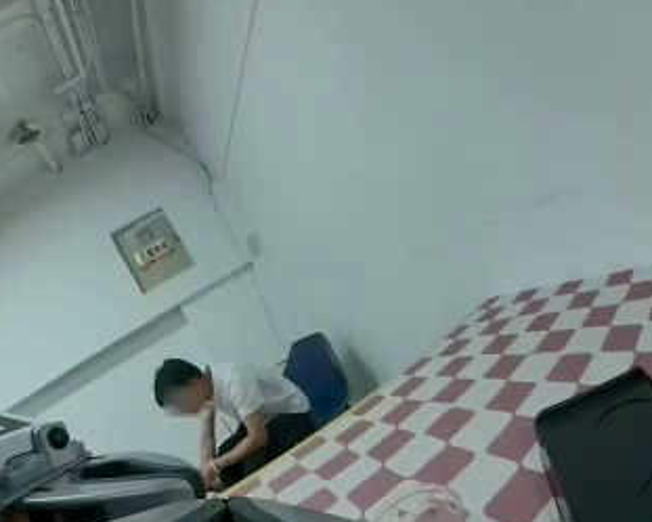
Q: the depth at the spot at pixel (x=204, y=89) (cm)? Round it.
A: About 186 centimetres from the camera.
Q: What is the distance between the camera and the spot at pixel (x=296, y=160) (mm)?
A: Roughly 1585 millimetres.
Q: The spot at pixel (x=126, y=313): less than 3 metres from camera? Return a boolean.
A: true
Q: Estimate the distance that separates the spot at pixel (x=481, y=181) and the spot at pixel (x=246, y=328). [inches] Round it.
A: roughly 78 inches
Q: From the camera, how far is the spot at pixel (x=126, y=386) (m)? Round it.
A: Its depth is about 1.91 metres.
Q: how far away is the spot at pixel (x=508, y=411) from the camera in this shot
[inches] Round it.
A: I'd estimate 19 inches.
